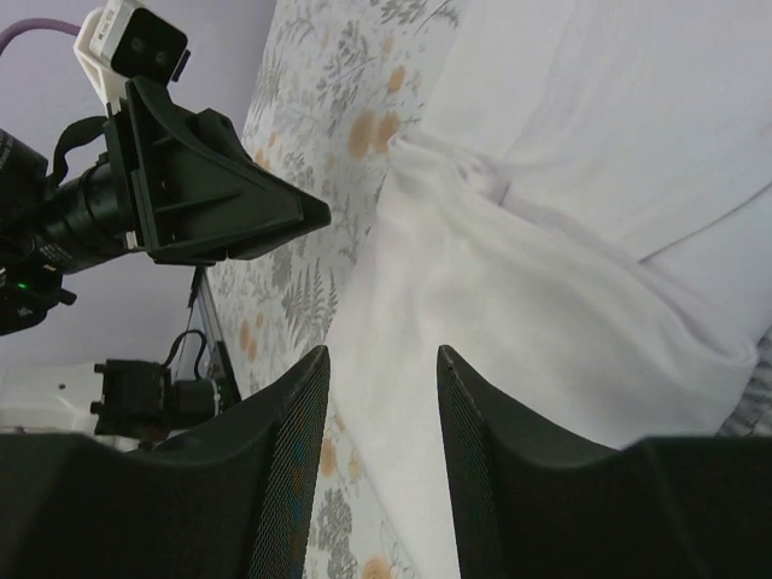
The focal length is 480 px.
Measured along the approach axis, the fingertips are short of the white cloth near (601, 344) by 2.5 cm.
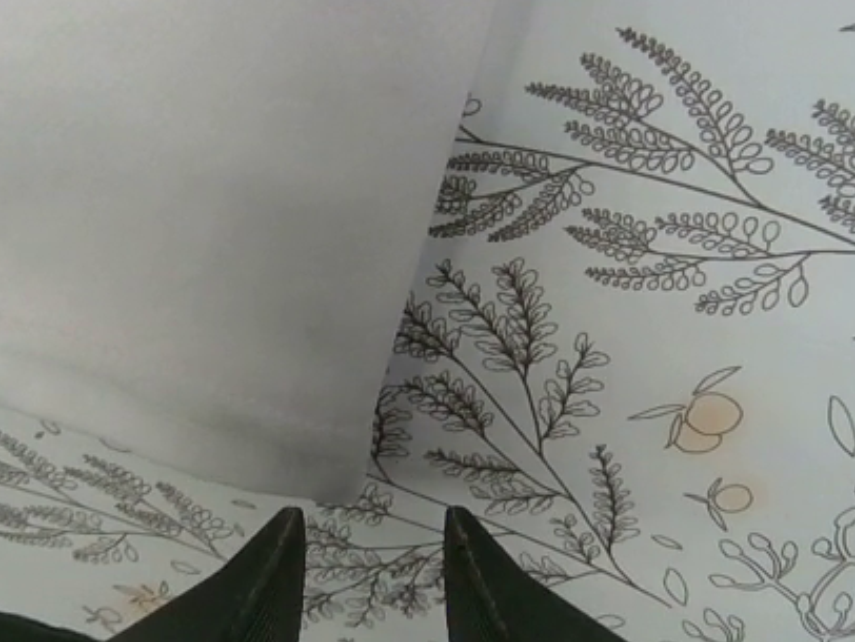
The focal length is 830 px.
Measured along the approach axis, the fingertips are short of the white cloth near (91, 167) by 3.3 cm.
